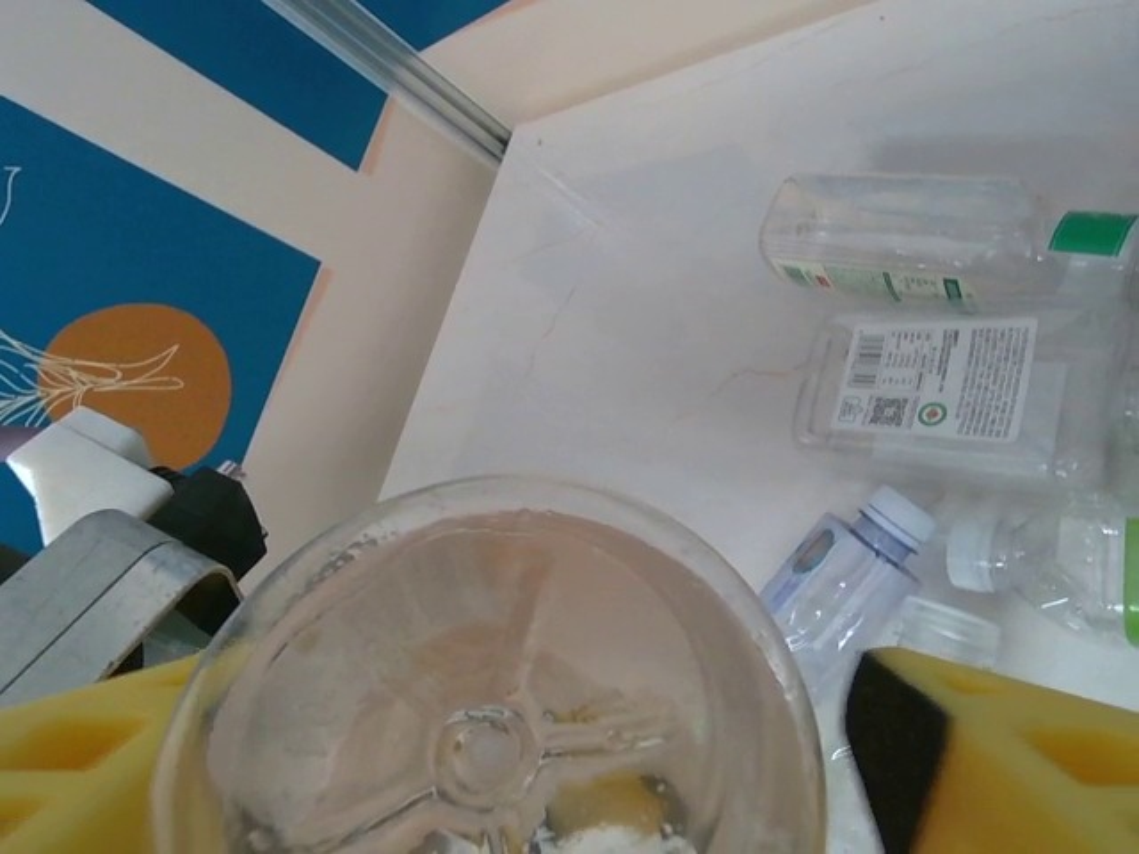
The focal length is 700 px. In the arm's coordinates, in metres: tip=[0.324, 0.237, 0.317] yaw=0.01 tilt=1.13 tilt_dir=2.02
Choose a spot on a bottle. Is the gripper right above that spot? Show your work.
Bottle: pixel (899, 239)
Where the gripper would land: (1059, 758)
Gap right in the image ≈ 0.008 m (measured parallel to the ground, though from here the point appears left of the landing spot)
Gap up in the image ≈ 0.238 m
Image right, in the arm's axes = (cos(yaw), sin(yaw)) = (cos(0.01), sin(0.01)) = (1.000, 0.010)
Image up, in the arm's axes = (-sin(yaw), cos(yaw)) = (-0.010, 1.000)
Move = gap right × image right + gap up × image up = 0.008 × (1.000, 0.010) + 0.238 × (-0.010, 1.000) = (0.006, 0.238) m
Goal = tip + move = (0.324, 0.237) + (0.006, 0.238) = (0.330, 0.475) m
Distance to move = √(0.006² + 0.238²) = 0.238 m
Lined up (within 0.02 m)? 0.238 ≥ 0.02, so no
